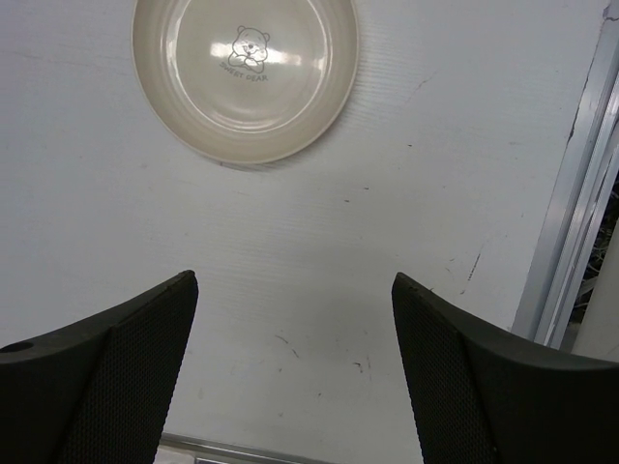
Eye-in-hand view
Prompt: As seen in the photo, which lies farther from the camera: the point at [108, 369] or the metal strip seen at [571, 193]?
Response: My answer is the metal strip seen at [571, 193].

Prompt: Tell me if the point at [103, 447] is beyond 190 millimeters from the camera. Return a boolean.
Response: false

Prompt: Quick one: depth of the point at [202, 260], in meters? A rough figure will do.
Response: It's roughly 0.39 meters from the lens.

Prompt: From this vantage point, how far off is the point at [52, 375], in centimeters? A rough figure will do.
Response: Estimated at 7 centimeters.

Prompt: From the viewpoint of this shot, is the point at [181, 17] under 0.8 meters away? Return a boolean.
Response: true

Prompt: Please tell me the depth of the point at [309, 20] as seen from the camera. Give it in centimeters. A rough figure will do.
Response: 34 centimeters.

